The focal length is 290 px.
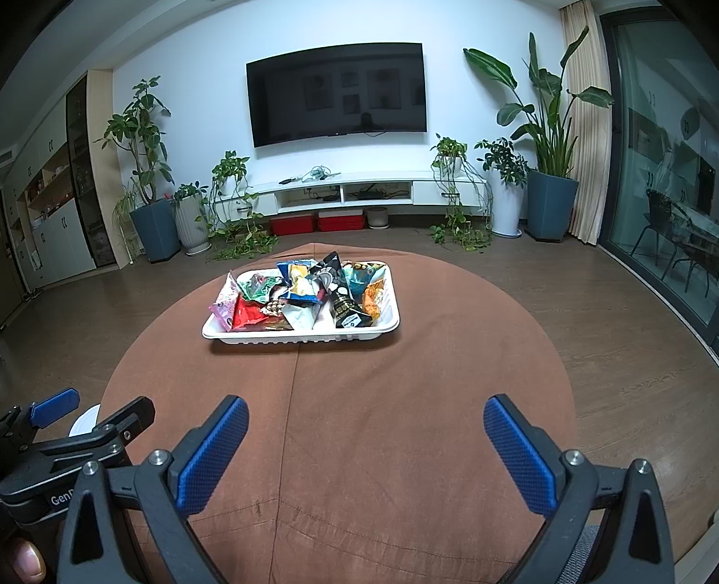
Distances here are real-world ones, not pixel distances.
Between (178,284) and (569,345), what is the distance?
2.186 m

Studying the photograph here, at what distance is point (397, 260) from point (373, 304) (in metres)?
0.188

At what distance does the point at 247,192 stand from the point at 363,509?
209.4 cm

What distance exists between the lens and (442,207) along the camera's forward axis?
1.896m

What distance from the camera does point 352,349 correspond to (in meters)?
0.343

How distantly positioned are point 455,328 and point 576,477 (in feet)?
1.047

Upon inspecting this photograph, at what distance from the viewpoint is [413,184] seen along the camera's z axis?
1811 mm

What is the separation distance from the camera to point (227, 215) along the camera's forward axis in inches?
76.14

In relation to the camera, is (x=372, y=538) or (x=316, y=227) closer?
(x=372, y=538)

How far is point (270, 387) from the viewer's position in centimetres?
30.1

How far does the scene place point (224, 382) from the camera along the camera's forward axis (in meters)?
0.309

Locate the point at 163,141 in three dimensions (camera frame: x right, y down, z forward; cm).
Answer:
(-164.5, -131.7, 175.5)

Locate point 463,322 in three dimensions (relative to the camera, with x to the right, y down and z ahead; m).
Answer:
(0.141, 0.039, 0.370)

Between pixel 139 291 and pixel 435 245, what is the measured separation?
6.821 ft

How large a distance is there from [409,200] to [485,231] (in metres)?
0.573

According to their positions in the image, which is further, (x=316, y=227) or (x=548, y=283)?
(x=316, y=227)

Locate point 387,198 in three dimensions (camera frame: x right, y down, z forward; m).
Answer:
(0.200, -0.675, 1.970)

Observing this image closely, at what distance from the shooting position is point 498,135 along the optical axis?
1.757m

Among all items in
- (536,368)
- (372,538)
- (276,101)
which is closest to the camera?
(372,538)

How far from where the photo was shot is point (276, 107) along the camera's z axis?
1.759 meters

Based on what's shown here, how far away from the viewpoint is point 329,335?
346 mm

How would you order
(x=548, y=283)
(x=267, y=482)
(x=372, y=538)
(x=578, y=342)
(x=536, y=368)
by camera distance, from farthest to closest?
(x=548, y=283) > (x=578, y=342) > (x=536, y=368) > (x=267, y=482) > (x=372, y=538)

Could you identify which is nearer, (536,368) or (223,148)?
(536,368)
